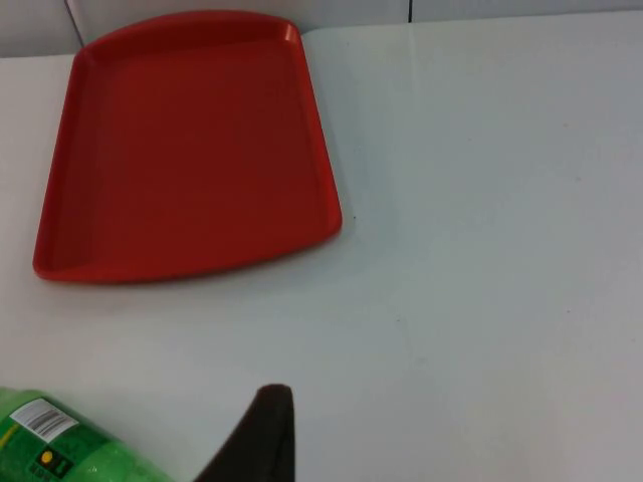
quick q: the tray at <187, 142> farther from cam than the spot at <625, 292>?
yes
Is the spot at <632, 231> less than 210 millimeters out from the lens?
no
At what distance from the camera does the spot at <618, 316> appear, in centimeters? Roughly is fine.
Estimated at 45 centimeters.
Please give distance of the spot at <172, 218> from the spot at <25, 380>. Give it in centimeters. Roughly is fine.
~18 centimeters
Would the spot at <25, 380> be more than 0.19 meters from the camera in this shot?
yes
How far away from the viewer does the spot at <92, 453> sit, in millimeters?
Somewhere near 353 millimeters.
